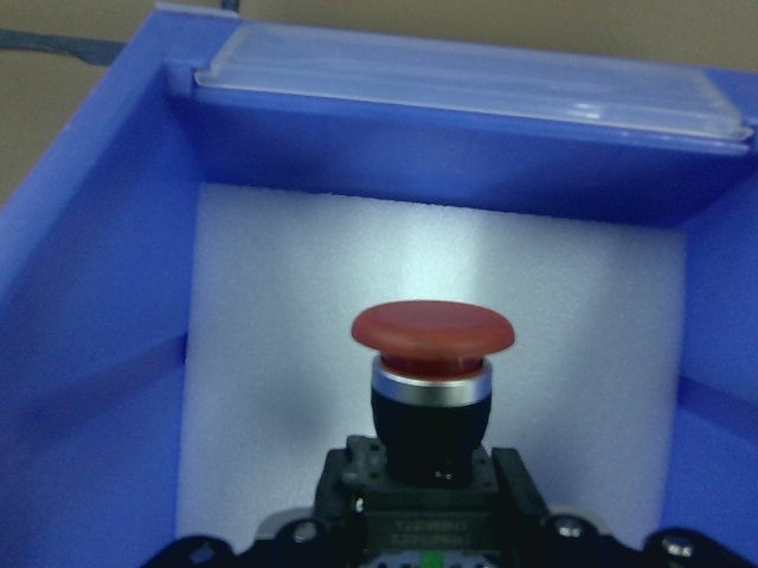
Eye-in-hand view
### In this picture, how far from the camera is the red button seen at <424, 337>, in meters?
roughly 0.132 meters

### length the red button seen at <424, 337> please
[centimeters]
roughly 4.1 centimeters

